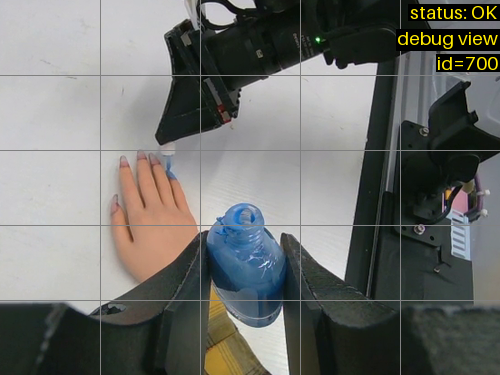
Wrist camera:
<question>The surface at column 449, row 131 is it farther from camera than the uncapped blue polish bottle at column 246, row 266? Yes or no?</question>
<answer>yes</answer>
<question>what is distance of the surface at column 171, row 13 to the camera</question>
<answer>0.569 m</answer>
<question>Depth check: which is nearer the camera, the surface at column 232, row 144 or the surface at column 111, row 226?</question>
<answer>the surface at column 111, row 226</answer>
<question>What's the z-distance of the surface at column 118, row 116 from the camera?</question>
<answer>0.461 m</answer>
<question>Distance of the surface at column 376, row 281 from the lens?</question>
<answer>0.424 m</answer>
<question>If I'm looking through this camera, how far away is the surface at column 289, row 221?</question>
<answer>0.440 m</answer>
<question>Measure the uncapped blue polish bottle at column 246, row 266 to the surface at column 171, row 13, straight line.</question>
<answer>0.561 m</answer>
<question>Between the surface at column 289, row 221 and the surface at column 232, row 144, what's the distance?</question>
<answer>0.128 m</answer>
